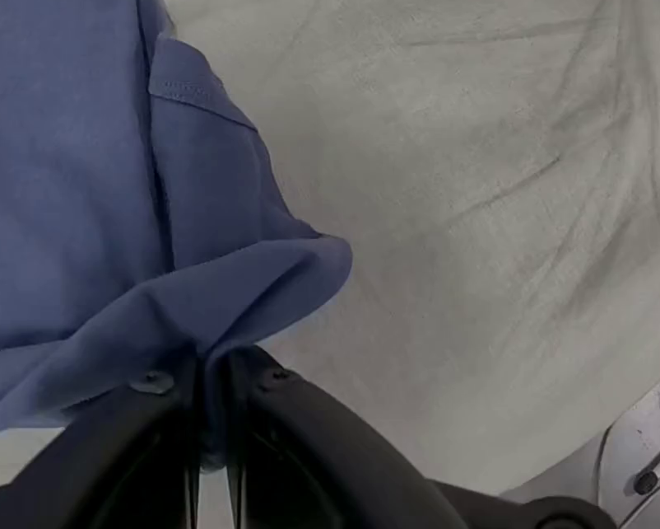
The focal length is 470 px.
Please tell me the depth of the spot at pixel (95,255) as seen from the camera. approx. 136 millimetres
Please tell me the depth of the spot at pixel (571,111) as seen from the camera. approx. 162 millimetres
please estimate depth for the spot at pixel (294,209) approx. 145 millimetres
